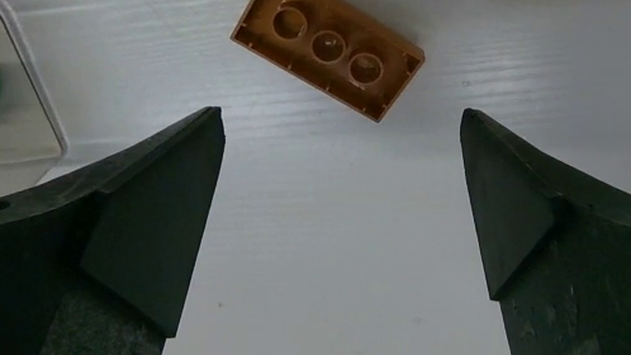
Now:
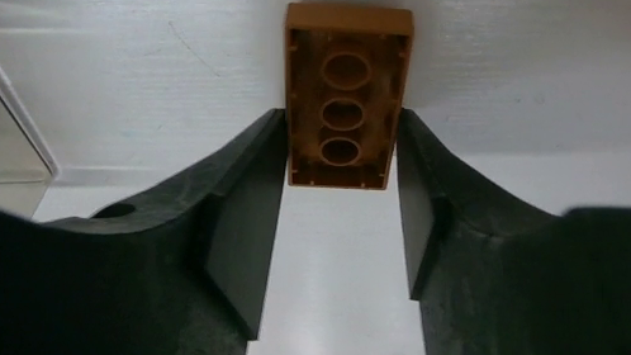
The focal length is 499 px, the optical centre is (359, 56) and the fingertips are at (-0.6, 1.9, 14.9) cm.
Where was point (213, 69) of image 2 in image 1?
[176, 30]
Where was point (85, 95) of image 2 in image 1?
[87, 67]
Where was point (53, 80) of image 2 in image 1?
[65, 54]
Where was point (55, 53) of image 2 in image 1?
[68, 29]
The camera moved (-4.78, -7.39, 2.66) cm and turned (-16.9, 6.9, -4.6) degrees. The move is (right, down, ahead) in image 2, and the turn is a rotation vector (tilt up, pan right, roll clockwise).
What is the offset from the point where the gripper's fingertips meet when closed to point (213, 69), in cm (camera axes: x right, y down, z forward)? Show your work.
Same point in image 1: (176, 30)
Lens distortion: small
Corrected for the turn = (176, 30) rotated by (16.9, -6.9, 4.6) degrees = (98, -150)
Shift in y = -150 - 69 = -219 px
Pixels from centre = -150 - 56 = -206 px
Depth = (focal length · move down - pixels from centre · move ahead) / shift = (499 · (-7.39) - (-206) · 2.66) / (-219) = (-3687.61 - (-547.96)) / (-219) = -3139.65 / (-219) = 14.3 cm
Right of the camera = (x - centre x) · depth / focal length = (213 - 359) · 14.3 / 499 = -4.2 cm
Down from the camera = (y - centre y) · depth / focal length = (69 - 56) · 14.3 / 499 = 0.4 cm
From the fingertips = (right, down, depth) - fingertips = (-4.2, 0.4, 14.3) - (-0.6, 1.9, 14.9) = (-3.6, -1.5, -0.6) cm
Would closing now pinch that exact spot? maybe
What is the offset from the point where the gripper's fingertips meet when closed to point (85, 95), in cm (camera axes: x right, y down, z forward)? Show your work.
Same point in image 1: (87, 67)
Lens distortion: small
Corrected for the turn = (87, 67) rotated by (16.9, -6.9, 4.6) degrees = (-6, -117)
Shift in y = -117 - 95 = -212 px
Pixels from centre = -117 - 56 = -173 px
Depth = (focal length · move down - pixels from centre · move ahead) / shift = (499 · (-7.39) - (-173) · 2.66) / (-212) = (-3687.61 - (-460.18)) / (-212) = -3227.43 / (-212) = 15.2 cm
Right of the camera = (x - centre x) · depth / focal length = (85 - 359) · 15.2 / 499 = -8.3 cm
Down from the camera = (y - centre y) · depth / focal length = (95 - 56) · 15.2 / 499 = 1.2 cm
From the fingertips = (right, down, depth) - fingertips = (-8.3, 1.2, 15.2) - (-0.6, 1.9, 14.9) = (-7.7, -0.7, 0.3) cm
Would closing now pinch that exact spot? no
